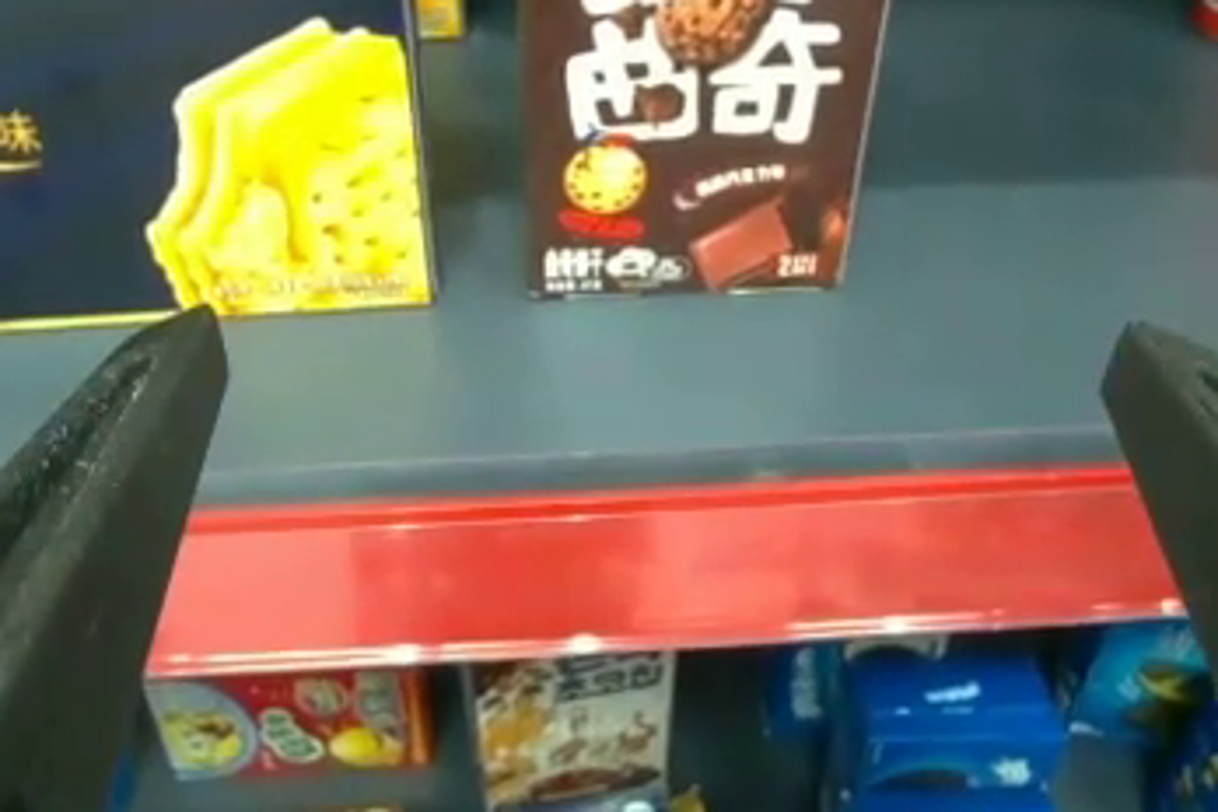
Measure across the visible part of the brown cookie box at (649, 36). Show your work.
True size ~ 8.8 cm
Opposite edges: (523, 36), (880, 36)
Size in pixels = 880 - 523 = 357 px
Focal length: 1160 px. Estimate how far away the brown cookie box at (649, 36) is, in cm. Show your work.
Distance = focal length * true size / size in pixels = 1160 * 8.8 / 357 = 28.6 cm
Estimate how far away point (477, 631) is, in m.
0.28
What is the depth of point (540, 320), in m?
0.32
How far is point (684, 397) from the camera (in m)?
0.29
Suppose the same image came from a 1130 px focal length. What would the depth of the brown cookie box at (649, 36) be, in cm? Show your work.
Distance = focal length * true size / size in pixels = 1130 * 8.8 / 357 = 27.9 cm
